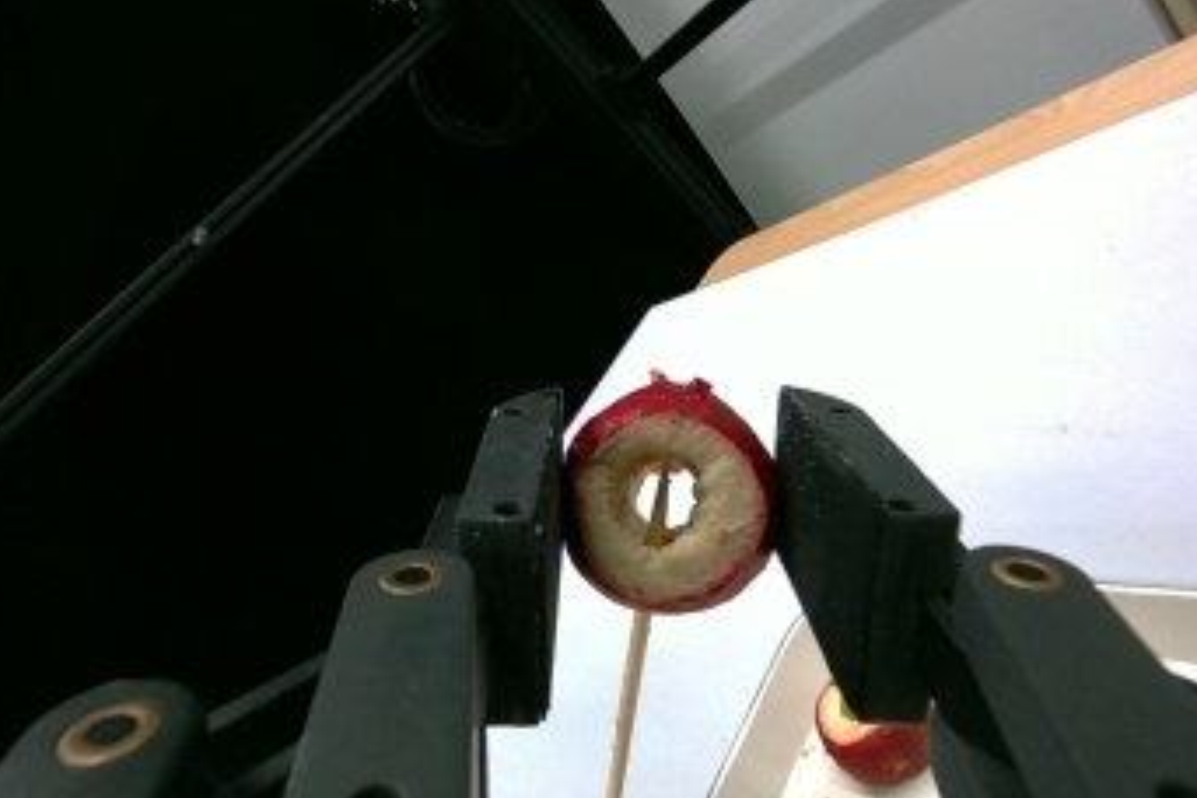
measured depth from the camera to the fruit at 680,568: 9 cm
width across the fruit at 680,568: 2 cm
